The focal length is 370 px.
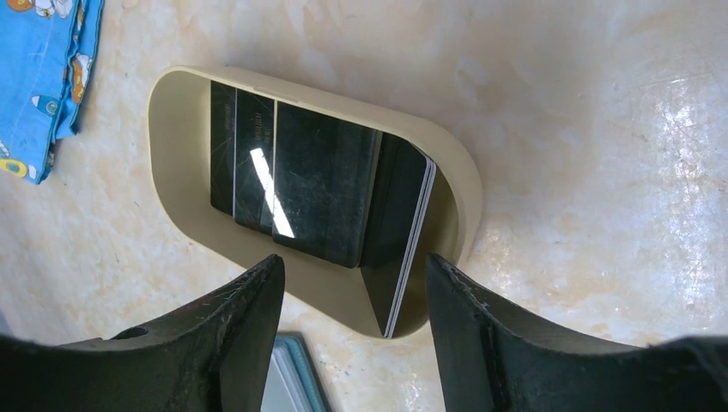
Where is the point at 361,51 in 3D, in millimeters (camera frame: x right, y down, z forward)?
(-1, -77, 181)

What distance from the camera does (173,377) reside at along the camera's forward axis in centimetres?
6.0

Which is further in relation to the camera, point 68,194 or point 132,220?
point 68,194

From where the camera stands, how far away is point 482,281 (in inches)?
7.35

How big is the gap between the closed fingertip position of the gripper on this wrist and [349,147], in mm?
59

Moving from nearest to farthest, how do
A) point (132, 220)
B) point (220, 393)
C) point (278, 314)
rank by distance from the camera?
point (220, 393), point (278, 314), point (132, 220)

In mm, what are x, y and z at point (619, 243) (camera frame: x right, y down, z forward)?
(105, 14, 151)

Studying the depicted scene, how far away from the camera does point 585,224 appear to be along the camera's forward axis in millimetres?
156

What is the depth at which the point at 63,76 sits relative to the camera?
30.8 cm

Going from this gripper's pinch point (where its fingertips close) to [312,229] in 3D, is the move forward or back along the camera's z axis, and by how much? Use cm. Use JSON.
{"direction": "forward", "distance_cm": 5.7}

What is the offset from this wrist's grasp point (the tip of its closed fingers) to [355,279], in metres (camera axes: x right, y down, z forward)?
(-0.001, 0.018, 0.055)

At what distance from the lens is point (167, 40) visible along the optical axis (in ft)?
0.806

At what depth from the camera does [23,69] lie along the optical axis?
31.8 cm

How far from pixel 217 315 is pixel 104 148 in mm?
322

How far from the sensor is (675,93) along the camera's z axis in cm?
12.9

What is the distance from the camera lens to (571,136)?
14.8 centimetres

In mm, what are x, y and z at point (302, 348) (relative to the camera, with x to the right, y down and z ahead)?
(-44, 99, 264)

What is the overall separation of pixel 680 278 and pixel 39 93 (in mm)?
465

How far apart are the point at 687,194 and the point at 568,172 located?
0.040 meters

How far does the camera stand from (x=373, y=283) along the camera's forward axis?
0.615 ft

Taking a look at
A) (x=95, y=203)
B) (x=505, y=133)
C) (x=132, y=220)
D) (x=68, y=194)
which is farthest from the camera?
(x=68, y=194)

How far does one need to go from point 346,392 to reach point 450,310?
0.189m

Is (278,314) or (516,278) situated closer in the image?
(278,314)

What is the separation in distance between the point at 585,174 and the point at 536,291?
0.059 meters

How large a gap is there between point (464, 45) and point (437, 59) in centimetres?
1.3

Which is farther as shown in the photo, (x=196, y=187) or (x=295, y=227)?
(x=196, y=187)

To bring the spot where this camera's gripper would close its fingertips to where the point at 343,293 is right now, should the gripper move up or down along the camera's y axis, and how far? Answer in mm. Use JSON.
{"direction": "down", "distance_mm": 24}
